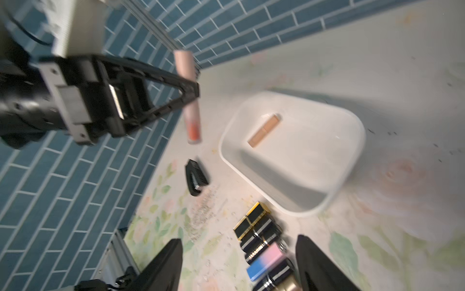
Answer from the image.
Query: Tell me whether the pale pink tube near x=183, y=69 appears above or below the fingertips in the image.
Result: The pale pink tube near x=183, y=69 appears above the fingertips in the image.
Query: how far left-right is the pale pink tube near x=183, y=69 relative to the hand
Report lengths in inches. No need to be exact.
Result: The left-right offset of the pale pink tube near x=183, y=69 with respect to the end effector is 2 inches left.
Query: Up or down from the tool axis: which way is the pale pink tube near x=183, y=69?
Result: In the gripper's own frame, pointing straight at the pale pink tube near x=183, y=69 requires the gripper to move up.
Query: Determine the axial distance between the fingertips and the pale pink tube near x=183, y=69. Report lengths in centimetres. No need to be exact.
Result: Measured along the approach axis, the fingertips are short of the pale pink tube near x=183, y=69 by 13 centimetres.
